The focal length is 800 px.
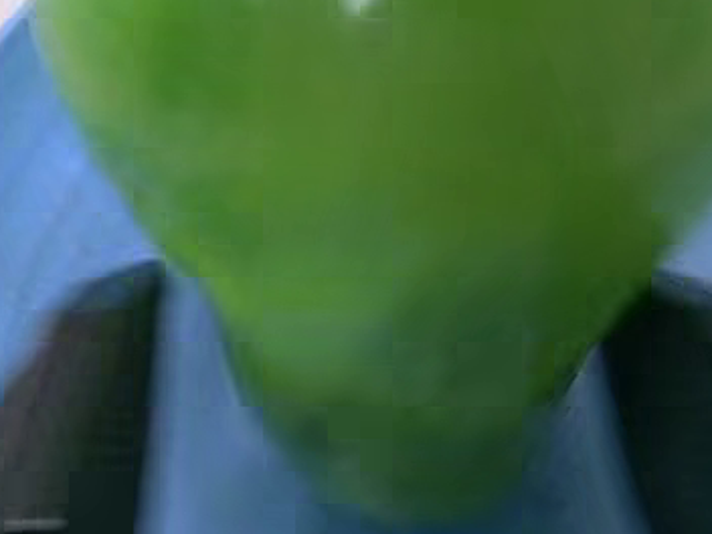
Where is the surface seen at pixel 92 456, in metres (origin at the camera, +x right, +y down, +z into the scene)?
(-0.022, 0.016, 0.065)

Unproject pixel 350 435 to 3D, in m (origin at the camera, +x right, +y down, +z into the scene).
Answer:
(-0.001, 0.016, 0.079)

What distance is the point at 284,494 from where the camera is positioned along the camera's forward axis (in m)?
0.105

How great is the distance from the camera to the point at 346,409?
7.5 centimetres

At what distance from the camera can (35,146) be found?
0.129 meters

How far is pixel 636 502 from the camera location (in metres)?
0.084

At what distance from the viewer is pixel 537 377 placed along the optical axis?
0.080 metres

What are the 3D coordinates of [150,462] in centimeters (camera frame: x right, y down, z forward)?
(-2.1, 2.0, 8.1)

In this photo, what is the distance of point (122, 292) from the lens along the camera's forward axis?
0.077 metres

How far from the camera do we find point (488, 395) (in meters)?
0.076

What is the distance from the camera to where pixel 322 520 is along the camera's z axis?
10.3 centimetres

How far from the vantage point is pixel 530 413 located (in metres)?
0.083
